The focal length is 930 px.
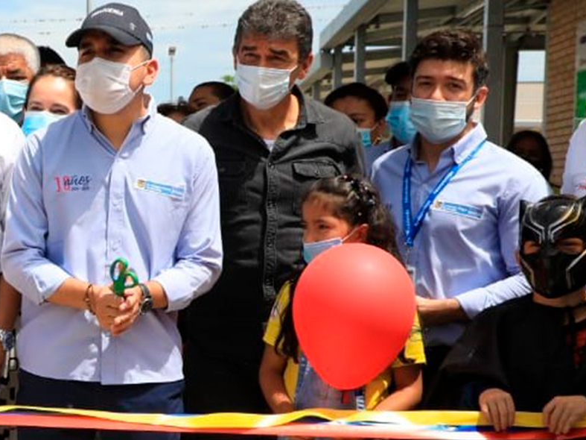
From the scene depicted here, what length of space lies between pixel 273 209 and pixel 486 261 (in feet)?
2.89

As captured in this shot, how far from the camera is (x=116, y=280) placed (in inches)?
121

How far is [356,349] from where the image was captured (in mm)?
2924

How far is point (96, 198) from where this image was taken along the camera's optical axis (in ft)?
10.9

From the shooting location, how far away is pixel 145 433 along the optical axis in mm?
3248

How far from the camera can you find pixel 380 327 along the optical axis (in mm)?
2903

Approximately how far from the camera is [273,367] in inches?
136

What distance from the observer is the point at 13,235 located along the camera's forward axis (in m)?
3.29

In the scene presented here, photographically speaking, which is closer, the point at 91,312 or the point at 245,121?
the point at 91,312

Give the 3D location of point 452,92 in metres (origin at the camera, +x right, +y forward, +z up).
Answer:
(0.63, 3.72, 0.51)

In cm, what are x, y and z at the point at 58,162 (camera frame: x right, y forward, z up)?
(-85, 337, 21)

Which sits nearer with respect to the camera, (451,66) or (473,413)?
(473,413)

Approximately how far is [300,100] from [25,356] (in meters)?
1.60

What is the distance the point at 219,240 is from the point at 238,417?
68 centimetres

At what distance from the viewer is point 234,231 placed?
3877 mm

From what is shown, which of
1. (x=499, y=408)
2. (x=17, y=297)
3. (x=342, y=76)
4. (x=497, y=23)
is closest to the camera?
(x=499, y=408)

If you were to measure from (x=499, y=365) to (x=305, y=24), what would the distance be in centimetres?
167

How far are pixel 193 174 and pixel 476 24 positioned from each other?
13036 mm

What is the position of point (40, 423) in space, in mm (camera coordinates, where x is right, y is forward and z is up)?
(-832, 3055, -671)

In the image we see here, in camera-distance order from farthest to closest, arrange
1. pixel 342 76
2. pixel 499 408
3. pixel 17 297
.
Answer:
pixel 342 76 > pixel 17 297 > pixel 499 408

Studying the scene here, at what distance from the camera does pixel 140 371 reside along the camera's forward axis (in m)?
3.30

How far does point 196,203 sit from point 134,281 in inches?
18.4
